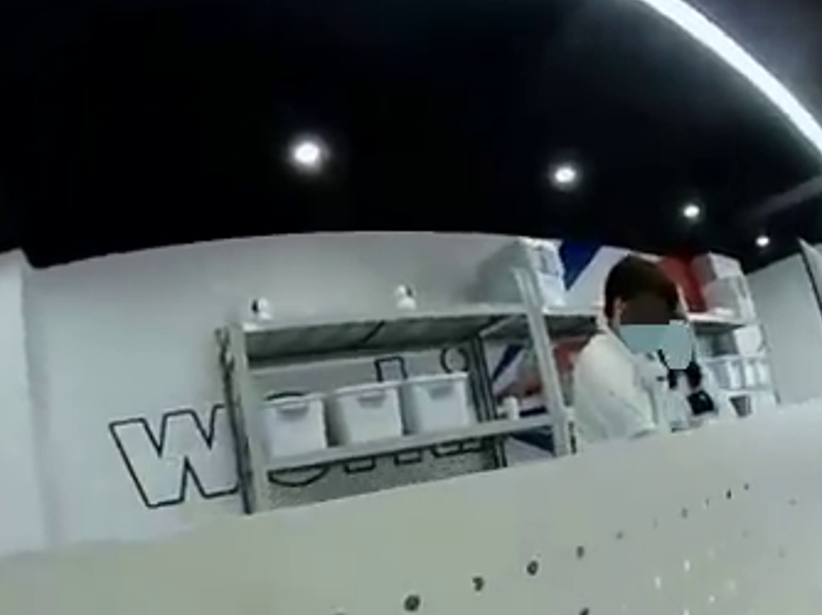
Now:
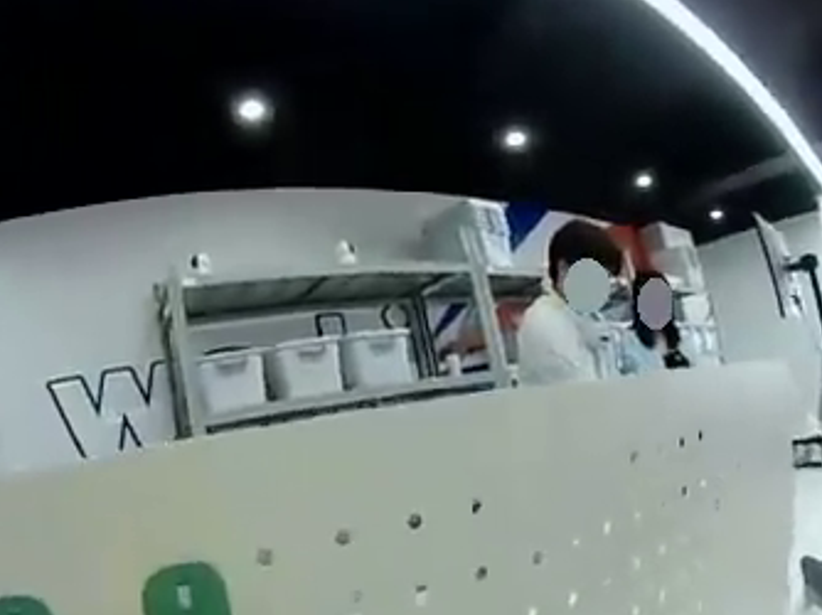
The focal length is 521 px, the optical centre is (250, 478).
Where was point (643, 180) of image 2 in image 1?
[691, 210]
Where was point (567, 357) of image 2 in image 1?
[623, 398]
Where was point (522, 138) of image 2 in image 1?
[571, 174]
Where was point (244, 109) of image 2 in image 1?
[300, 153]
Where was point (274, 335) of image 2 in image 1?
[335, 380]
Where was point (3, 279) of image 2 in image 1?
[66, 320]
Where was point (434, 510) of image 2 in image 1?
[493, 572]
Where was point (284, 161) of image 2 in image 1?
[338, 203]
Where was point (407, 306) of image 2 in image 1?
[465, 349]
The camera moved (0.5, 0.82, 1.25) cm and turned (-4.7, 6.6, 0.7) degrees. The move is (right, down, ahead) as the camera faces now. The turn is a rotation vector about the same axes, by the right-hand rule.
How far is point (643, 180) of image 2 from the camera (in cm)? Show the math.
Match in image 1: (691, 210)
Lens distortion: too large to triangulate
Depth ≈ 295.0 cm
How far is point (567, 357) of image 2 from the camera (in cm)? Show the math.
Match in image 1: (623, 398)
Lens distortion: too large to triangulate
Depth ≈ 128.3 cm
